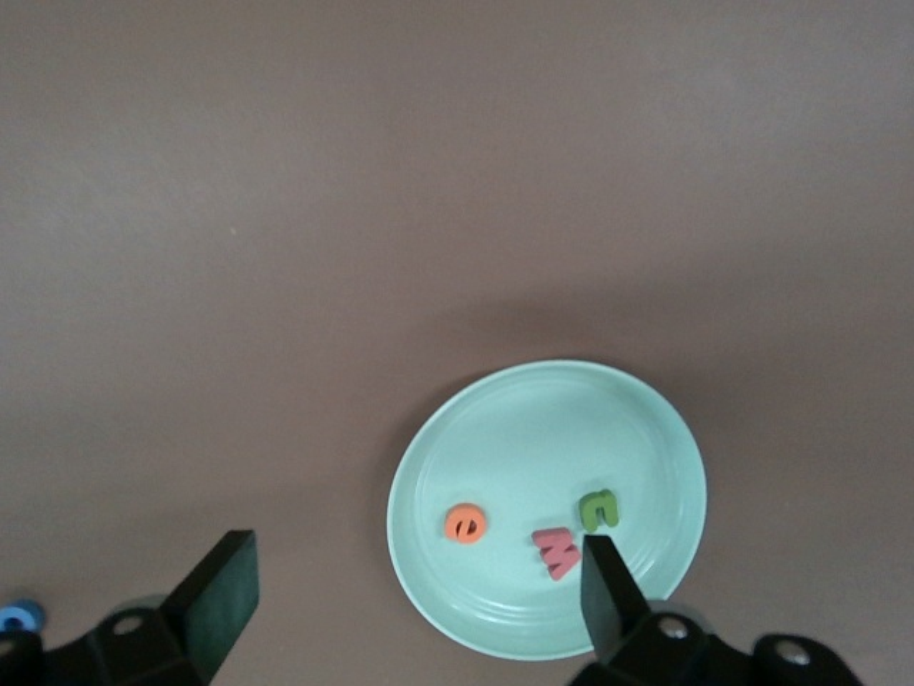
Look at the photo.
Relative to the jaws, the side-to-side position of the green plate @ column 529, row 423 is 5.5 centimeters right.
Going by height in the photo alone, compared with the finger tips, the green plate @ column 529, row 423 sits higher.
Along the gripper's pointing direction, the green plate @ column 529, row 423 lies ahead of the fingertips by 17.8 centimeters.
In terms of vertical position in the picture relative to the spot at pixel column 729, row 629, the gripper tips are further up.
